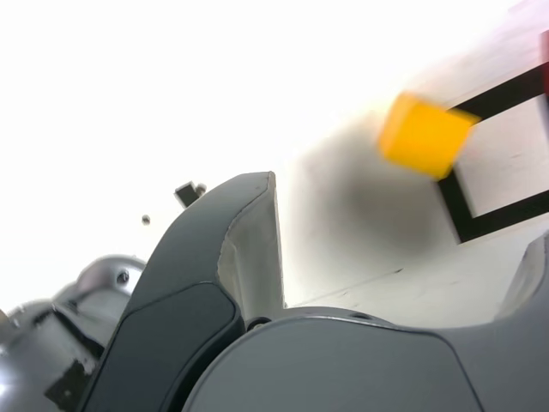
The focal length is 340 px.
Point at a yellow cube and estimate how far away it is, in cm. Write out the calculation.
Position in the image: (422, 137)
Endpoints: (414, 168), (437, 107)
Size in the image = √((437 - 414)² + (168 - 107)²) = 65 px
Real size ≈ 3.7 cm
Distance = focal length · real size / size in the image = 340 · 3.7 / 65 = 19.4 cm
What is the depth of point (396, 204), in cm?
26.2
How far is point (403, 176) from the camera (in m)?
0.25
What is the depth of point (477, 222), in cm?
25.9
